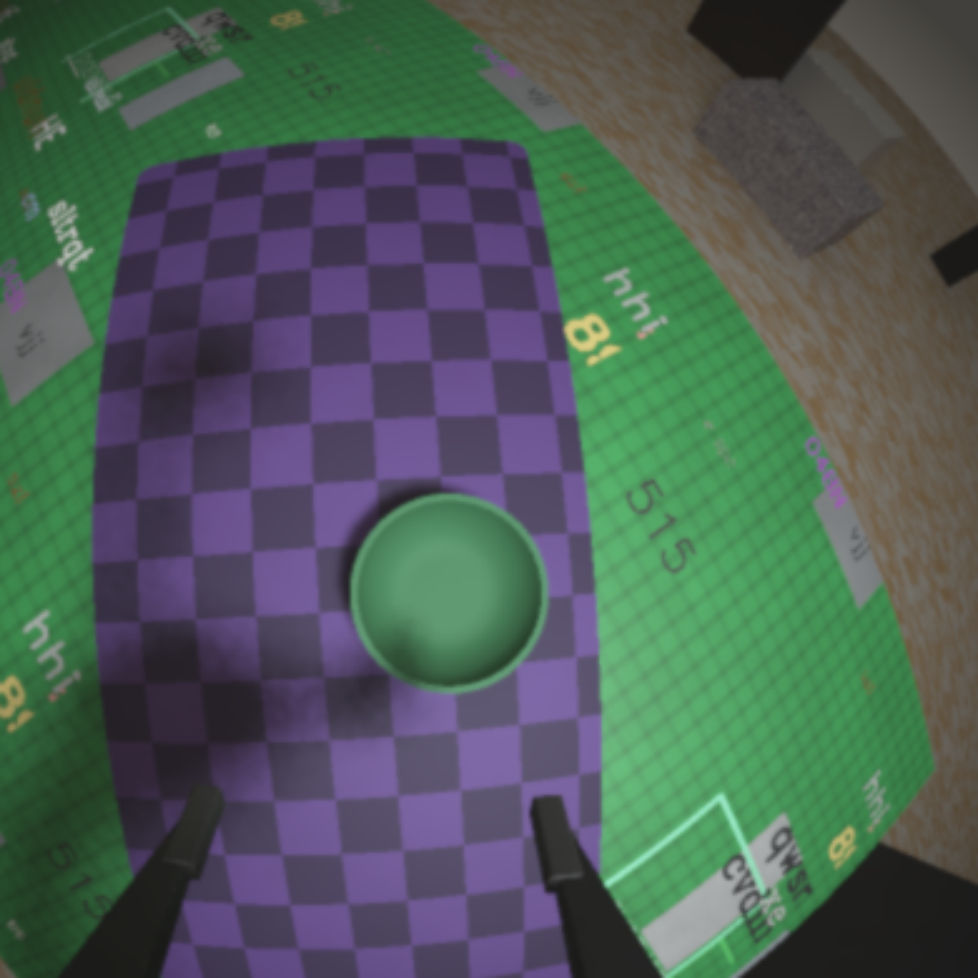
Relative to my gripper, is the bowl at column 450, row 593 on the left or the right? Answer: right
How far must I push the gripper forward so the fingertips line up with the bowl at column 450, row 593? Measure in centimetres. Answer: 14
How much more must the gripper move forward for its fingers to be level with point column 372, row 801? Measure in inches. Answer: 4
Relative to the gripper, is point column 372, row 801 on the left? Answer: Yes.
